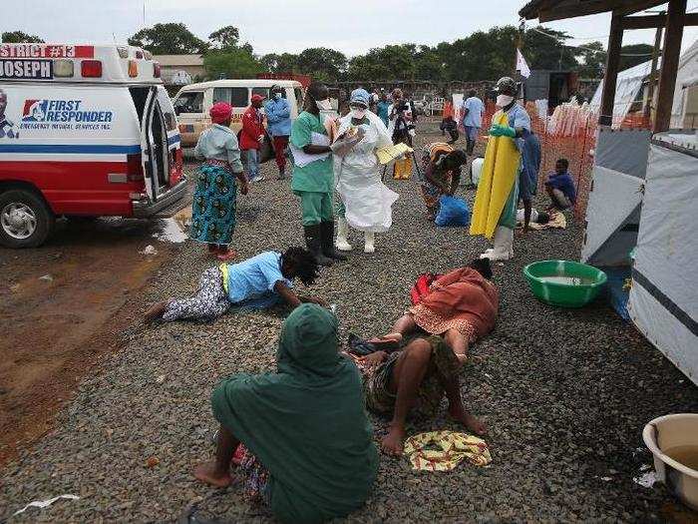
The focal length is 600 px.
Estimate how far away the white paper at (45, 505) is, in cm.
288.5
